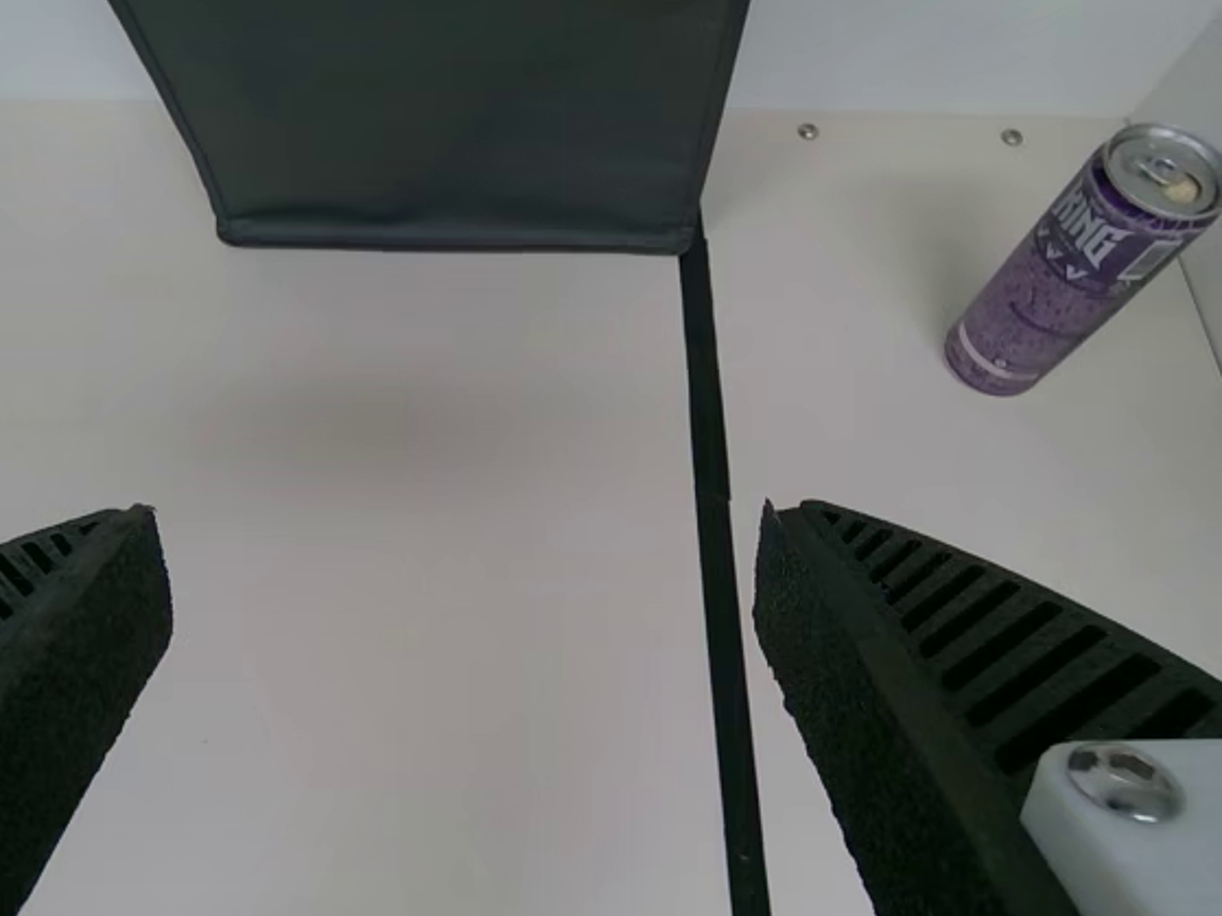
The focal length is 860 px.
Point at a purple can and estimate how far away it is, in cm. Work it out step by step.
Pixel: (1083, 267)
Edge pixels: (1042, 215), (1125, 306)
Span in the image = sqrt((1125 - 1042)**2 + (306 - 215)**2) = 123 px
Real span ~ 6.0 cm
Depth = focal length * real span / span in the image = 860 * 6.0 / 123 = 42.0 cm
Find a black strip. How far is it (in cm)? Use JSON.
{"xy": [715, 543], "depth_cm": 46.1}
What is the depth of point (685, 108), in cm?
44.9
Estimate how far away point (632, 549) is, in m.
0.459
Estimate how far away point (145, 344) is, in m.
0.510
